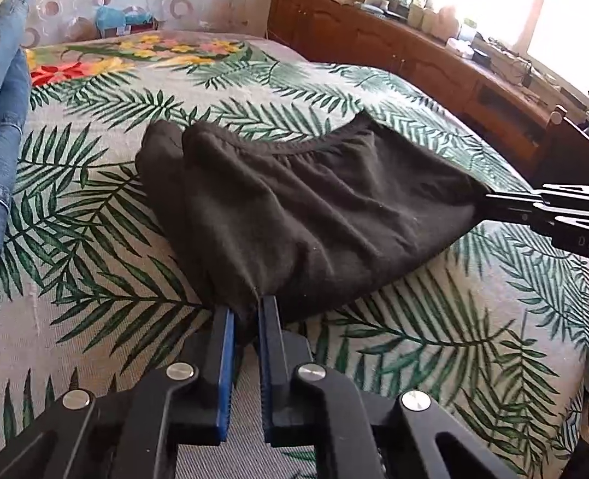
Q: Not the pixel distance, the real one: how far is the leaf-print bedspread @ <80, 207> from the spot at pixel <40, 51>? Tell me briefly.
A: 1.155 m
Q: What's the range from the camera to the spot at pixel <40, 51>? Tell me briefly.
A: Roughly 0.788 m from the viewpoint.
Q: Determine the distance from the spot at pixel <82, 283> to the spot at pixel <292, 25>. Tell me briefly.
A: About 2.063 m.
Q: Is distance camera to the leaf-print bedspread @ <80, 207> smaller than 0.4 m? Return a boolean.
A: True
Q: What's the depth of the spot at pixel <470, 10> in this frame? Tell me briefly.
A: 1.356 m from the camera.
